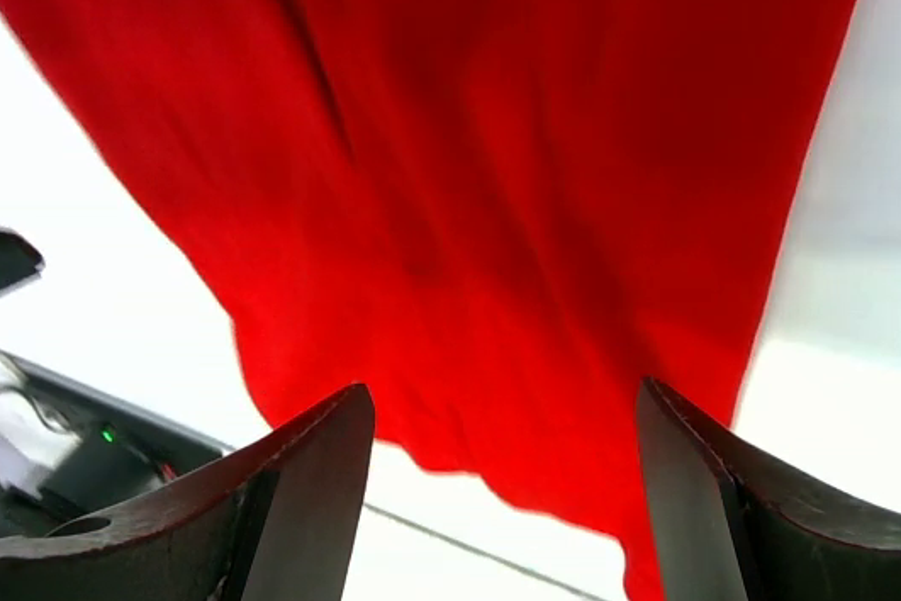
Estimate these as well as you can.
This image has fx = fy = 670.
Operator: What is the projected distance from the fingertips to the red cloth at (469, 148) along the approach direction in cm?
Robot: approx. 6.3 centimetres
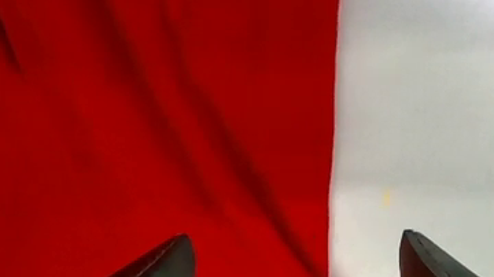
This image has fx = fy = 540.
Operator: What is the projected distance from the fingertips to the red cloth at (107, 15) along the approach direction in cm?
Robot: approx. 8.0 centimetres
